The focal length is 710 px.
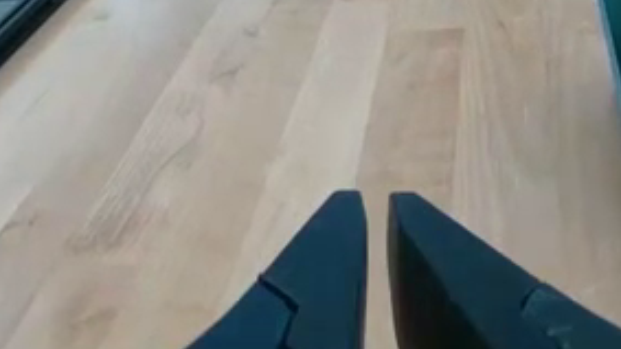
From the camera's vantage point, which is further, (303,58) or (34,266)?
(303,58)

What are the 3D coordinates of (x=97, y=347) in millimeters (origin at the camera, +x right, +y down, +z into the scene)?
(-91, 73, 311)

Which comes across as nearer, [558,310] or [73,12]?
[558,310]

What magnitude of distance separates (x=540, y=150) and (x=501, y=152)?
1.9 centimetres

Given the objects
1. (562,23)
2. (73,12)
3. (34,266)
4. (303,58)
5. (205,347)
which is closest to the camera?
(205,347)

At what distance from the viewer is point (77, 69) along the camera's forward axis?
524mm

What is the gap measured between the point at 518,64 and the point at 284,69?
0.148 metres

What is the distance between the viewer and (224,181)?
381 millimetres

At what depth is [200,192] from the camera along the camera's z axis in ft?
1.243

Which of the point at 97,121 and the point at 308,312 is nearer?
the point at 308,312

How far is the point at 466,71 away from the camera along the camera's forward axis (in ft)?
1.345

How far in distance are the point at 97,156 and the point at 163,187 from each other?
6.3 centimetres

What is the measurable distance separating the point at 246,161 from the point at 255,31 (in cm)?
15.0

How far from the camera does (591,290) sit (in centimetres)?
27.6

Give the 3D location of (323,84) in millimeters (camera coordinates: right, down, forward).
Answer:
(8, -56, 434)

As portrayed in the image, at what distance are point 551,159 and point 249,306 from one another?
0.954ft

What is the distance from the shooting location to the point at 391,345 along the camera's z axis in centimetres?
27.8

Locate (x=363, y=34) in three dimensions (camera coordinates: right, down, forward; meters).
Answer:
(0.035, -0.094, 0.470)

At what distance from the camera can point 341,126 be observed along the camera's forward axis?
1.295 feet

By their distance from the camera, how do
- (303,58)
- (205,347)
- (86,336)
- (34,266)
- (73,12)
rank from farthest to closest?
(73,12), (303,58), (34,266), (86,336), (205,347)

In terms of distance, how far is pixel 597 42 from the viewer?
40.2 centimetres

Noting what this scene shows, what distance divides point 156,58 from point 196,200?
0.175 metres

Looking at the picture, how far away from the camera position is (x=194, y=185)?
1.259 ft
